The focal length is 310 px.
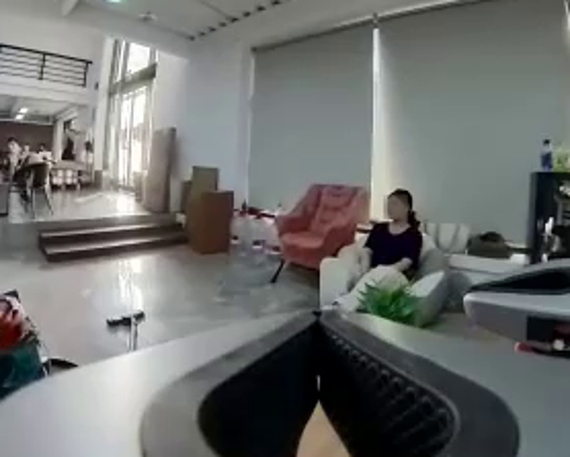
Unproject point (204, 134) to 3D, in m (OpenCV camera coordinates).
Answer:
(-1.129, -1.261, 4.067)

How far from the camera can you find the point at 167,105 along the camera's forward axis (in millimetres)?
4509

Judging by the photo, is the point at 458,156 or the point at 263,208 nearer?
the point at 458,156

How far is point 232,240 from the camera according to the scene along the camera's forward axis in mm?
3644

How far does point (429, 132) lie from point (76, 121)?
16.264ft

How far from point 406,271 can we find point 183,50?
406.4 cm

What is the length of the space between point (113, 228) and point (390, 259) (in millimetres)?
3178

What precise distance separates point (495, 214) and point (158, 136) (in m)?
4.40

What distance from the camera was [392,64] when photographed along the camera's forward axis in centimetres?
249.6

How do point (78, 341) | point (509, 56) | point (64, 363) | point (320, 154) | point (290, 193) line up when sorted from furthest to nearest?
point (290, 193) → point (320, 154) → point (509, 56) → point (78, 341) → point (64, 363)

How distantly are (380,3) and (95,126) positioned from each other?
4.41m

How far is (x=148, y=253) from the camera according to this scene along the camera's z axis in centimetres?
345.7

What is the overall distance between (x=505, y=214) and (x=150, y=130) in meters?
4.79

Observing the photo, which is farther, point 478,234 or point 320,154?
point 320,154

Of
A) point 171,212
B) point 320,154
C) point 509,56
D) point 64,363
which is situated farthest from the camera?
point 171,212

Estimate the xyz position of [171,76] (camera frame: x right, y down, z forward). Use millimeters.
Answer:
(-1843, -2314, 4376)

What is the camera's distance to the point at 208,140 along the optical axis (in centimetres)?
403.7

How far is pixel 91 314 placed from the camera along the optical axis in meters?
1.99

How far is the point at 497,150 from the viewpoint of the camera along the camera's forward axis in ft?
6.84

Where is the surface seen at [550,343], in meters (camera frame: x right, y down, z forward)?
(0.162, 0.081, 0.156)

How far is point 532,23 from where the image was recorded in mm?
1671

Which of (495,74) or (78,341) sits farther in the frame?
(495,74)

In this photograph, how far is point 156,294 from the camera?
245.3cm
